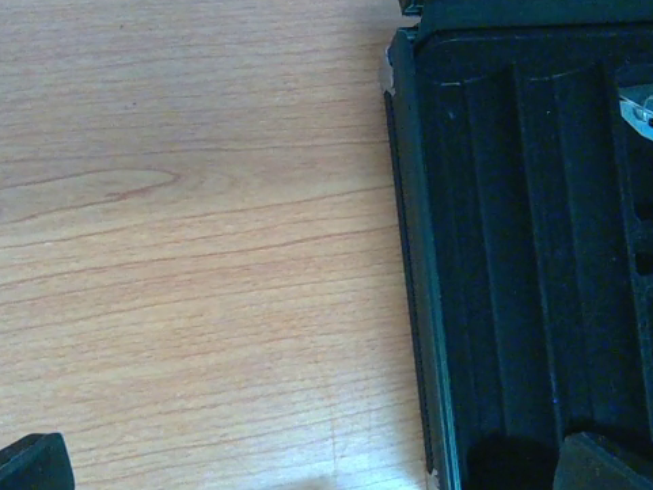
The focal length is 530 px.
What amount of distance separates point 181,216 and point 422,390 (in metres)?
0.13

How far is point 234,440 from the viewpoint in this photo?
22.3 cm

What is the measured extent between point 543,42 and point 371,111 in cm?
7.6

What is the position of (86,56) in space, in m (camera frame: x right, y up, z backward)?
(-0.104, 0.082, -0.230)

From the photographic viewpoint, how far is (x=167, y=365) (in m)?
0.22

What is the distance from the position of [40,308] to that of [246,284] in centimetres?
8.7

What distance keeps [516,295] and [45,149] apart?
0.697ft

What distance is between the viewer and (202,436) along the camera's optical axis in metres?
0.22

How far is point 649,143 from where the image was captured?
26.0 centimetres

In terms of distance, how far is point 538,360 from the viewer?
230 mm

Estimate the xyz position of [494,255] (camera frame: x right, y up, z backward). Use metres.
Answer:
(0.074, -0.005, -0.236)

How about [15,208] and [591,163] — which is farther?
[591,163]

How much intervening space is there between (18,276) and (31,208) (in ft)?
0.10

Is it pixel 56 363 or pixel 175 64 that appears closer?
pixel 56 363

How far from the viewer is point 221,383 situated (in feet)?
0.74

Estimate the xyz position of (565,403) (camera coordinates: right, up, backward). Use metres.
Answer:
(0.105, -0.070, -0.232)

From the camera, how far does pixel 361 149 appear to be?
0.24 m

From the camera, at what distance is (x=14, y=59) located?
8.87 inches

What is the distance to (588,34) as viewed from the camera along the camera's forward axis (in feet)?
0.74

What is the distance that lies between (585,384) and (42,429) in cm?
23.5
